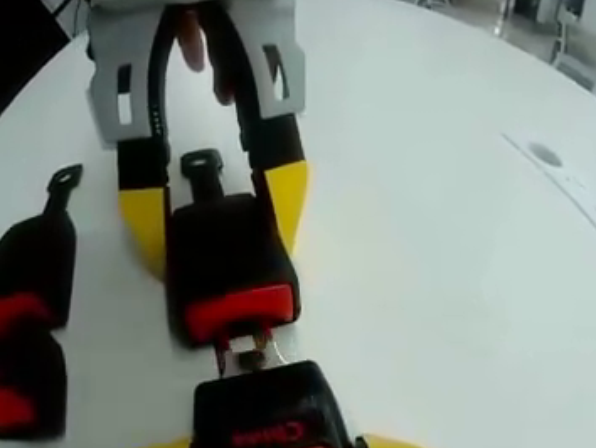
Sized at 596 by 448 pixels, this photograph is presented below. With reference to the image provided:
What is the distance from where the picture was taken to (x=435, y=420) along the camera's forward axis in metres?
0.124

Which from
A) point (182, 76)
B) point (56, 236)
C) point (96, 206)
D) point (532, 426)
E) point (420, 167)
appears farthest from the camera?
point (182, 76)

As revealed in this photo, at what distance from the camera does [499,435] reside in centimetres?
11.7

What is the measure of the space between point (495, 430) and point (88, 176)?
31.1 centimetres

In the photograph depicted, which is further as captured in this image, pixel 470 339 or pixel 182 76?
pixel 182 76

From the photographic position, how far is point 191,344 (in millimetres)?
143

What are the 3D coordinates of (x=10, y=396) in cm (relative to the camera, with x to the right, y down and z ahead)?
(-11.2, 6.2, 9.2)

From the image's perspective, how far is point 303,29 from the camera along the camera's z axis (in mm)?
623

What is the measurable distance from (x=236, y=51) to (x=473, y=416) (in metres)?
0.192

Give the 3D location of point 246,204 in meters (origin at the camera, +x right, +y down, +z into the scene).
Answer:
(-0.025, -0.010, 0.174)

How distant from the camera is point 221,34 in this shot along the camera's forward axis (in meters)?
0.149

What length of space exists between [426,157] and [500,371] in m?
0.185

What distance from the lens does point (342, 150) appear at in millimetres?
273

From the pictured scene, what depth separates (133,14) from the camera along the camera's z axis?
121 millimetres

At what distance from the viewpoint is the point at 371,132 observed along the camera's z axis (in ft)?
0.995

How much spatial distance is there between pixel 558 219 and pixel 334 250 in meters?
0.203

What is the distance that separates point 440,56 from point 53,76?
696mm

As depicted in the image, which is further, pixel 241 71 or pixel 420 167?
pixel 420 167

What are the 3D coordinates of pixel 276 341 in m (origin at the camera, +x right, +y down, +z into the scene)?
(-0.009, 0.051, 0.150)

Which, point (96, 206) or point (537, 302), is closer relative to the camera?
point (537, 302)

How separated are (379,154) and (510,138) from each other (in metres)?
0.187

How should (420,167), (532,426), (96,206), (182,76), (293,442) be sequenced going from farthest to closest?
(182,76) → (420,167) → (96,206) → (532,426) → (293,442)

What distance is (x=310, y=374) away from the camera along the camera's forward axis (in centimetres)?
11.9
